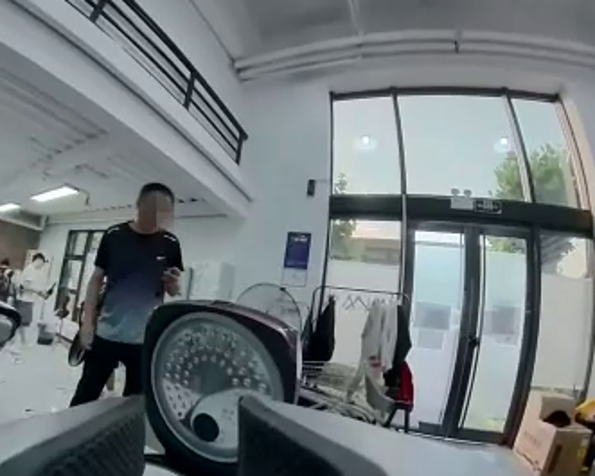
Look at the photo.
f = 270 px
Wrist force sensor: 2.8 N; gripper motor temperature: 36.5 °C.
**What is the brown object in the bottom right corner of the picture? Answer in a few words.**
A cardboard box

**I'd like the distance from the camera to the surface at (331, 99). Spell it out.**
Four hundred nineteen centimetres.

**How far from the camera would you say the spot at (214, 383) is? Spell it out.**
Thirty-six centimetres.

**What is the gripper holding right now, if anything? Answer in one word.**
Nothing

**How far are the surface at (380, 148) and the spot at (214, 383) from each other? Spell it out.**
Three hundred ninety-eight centimetres.

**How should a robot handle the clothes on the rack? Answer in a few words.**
Grip gently, avoid snagging the fabric

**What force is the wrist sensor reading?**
The wrist force sensor reads 2.8 N.

